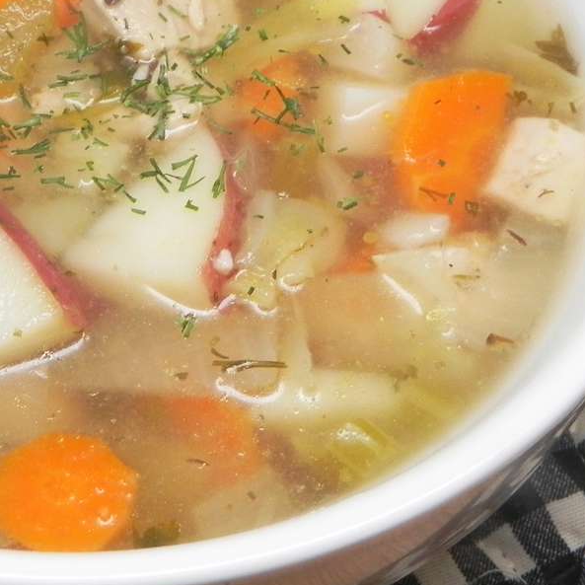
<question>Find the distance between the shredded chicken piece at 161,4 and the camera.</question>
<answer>247 mm</answer>
